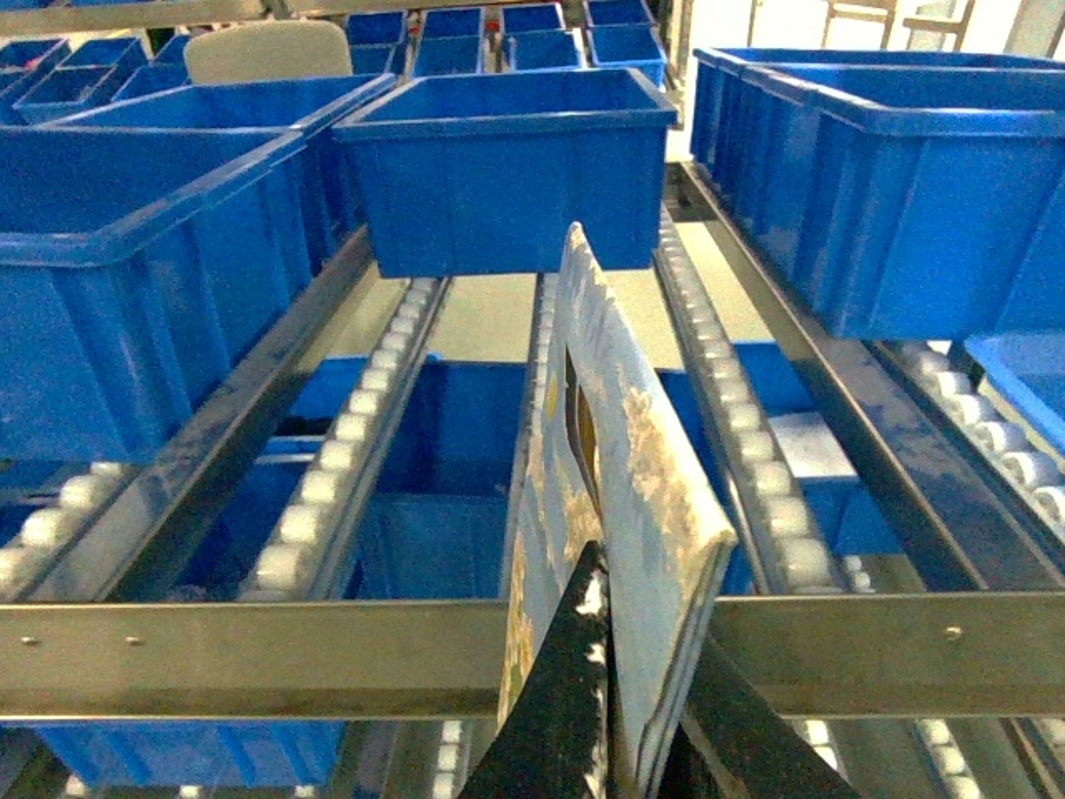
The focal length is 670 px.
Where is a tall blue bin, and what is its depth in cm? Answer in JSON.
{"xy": [463, 190], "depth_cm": 71.6}
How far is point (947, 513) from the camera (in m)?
0.361
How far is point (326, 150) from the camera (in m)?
0.708
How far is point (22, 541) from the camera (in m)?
0.446
